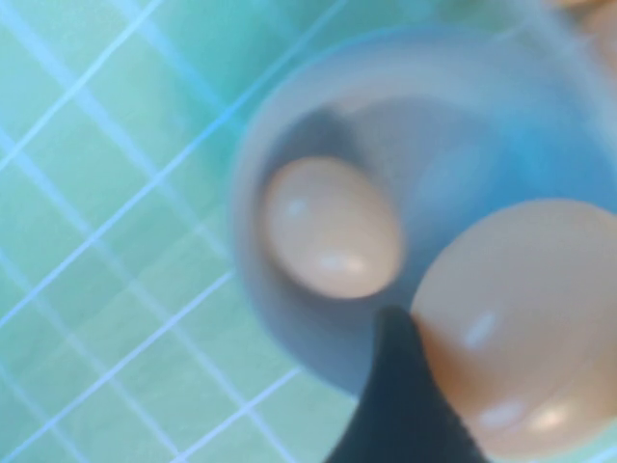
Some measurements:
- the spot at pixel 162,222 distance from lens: 23.9 cm.
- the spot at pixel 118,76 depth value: 23.1 cm.
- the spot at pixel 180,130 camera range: 23.1 cm.
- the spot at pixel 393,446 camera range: 6.6 cm.
